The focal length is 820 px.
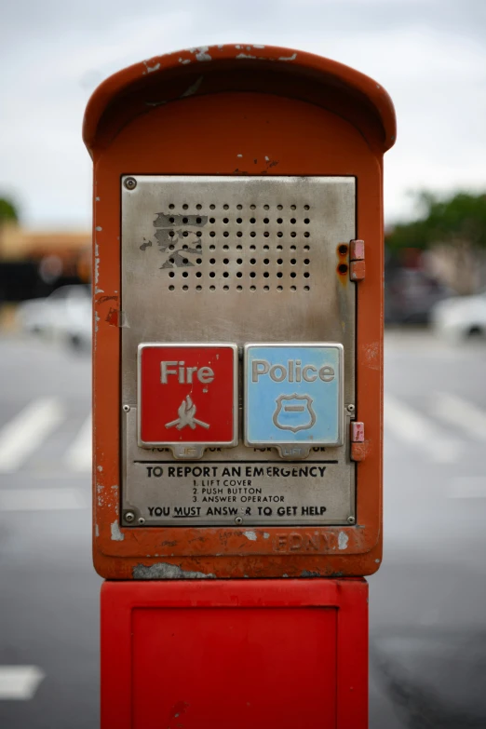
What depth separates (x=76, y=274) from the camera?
3028 cm

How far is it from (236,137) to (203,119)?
0.32 ft

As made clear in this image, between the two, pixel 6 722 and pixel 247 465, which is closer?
pixel 247 465

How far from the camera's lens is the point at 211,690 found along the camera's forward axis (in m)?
2.16

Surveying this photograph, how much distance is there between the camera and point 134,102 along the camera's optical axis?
210 cm

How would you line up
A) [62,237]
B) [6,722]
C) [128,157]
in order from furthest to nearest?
[62,237]
[6,722]
[128,157]

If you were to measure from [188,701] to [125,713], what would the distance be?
0.17 metres

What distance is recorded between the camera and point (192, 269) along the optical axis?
2135 millimetres

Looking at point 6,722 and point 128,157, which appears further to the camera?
point 6,722

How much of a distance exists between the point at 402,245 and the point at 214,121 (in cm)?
2686

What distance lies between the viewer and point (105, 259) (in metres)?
2.12

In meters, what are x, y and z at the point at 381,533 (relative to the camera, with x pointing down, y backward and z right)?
(0.45, -2.21, 0.37)

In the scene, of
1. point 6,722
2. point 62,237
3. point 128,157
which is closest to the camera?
point 128,157

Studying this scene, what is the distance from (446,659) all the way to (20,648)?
83.7 inches

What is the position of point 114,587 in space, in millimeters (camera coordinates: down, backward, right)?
(579, -2133, -332)

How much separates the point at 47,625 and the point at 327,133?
10.8 feet

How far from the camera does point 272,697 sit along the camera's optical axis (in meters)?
2.17

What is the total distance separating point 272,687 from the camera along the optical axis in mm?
2168

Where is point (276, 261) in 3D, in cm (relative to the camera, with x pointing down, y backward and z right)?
(-27, -214, 9)

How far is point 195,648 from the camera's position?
215 centimetres

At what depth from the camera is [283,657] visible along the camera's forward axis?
216cm

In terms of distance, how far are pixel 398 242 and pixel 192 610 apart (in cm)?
2710

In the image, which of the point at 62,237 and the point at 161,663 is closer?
the point at 161,663
